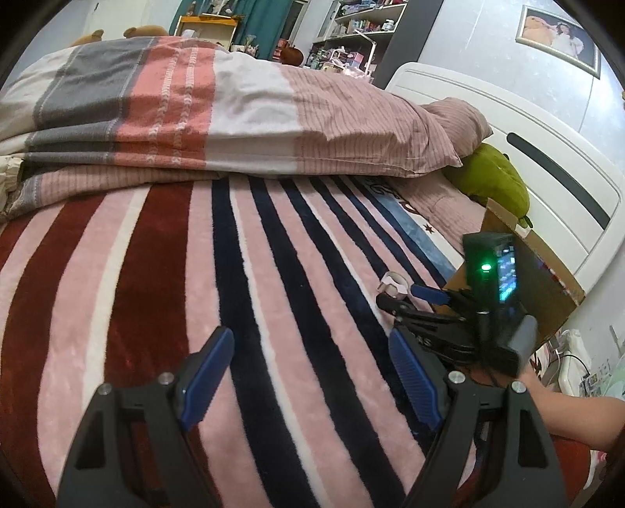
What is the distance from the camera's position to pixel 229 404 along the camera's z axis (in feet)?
0.483

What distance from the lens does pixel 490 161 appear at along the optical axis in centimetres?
55.4

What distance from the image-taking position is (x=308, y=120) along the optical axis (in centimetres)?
38.9

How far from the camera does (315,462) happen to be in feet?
0.432

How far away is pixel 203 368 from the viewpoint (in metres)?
0.082

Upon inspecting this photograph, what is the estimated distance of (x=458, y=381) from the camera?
7.1 cm

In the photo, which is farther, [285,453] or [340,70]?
[340,70]

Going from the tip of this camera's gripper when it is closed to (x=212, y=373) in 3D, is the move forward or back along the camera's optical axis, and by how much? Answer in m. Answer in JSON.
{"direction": "back", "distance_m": 0.043}

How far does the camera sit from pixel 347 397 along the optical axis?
0.183 m

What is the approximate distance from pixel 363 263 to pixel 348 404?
201 millimetres

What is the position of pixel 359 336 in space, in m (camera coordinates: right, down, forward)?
(0.051, 0.075, 0.239)

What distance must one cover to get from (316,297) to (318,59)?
1.772 metres

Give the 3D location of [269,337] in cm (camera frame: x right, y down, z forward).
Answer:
(-3.7, 6.4, 20.4)

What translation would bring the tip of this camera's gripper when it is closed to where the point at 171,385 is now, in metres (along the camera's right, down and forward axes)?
(-0.050, 0.008, -0.063)

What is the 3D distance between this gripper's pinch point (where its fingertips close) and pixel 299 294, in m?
0.125

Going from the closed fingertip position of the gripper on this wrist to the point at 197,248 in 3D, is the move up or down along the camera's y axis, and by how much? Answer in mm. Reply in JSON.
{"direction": "up", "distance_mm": 53}

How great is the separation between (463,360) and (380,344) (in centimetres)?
10.2

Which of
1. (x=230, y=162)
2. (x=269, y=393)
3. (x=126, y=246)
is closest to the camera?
(x=269, y=393)

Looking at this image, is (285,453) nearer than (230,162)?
Yes

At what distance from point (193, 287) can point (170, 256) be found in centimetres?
5.1

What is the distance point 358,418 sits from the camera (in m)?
0.170

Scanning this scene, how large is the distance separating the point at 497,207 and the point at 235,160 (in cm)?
40.7

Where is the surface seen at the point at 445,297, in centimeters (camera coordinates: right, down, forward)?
(15.7, 3.9, 24.8)

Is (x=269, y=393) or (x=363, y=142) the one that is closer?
(x=269, y=393)

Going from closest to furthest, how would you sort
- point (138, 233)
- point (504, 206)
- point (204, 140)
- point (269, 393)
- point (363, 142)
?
point (269, 393)
point (138, 233)
point (204, 140)
point (363, 142)
point (504, 206)

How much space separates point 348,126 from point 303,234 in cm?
26.4

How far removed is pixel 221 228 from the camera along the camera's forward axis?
0.294 meters
